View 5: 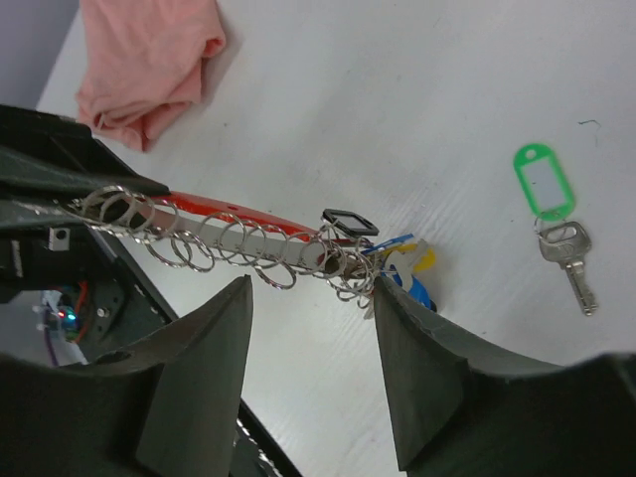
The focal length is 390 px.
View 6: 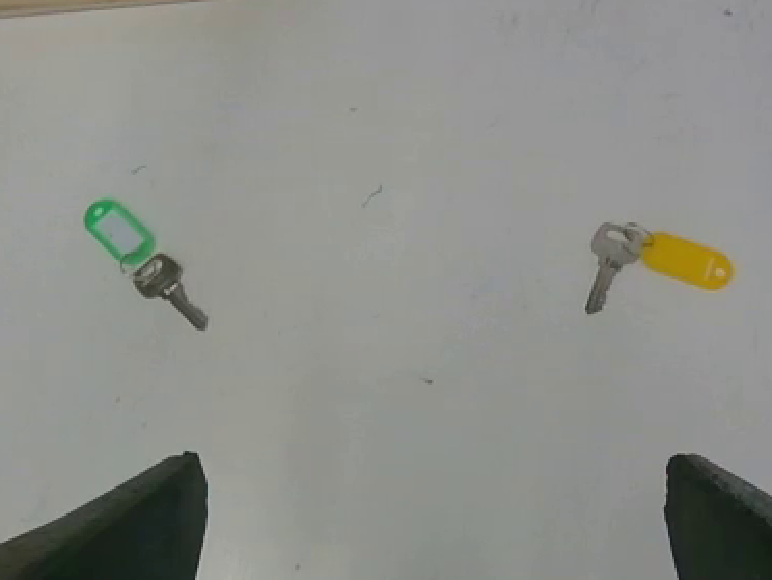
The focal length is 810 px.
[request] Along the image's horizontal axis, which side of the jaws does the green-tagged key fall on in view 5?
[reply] Right.
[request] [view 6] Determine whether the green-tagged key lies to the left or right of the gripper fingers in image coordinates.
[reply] Left.
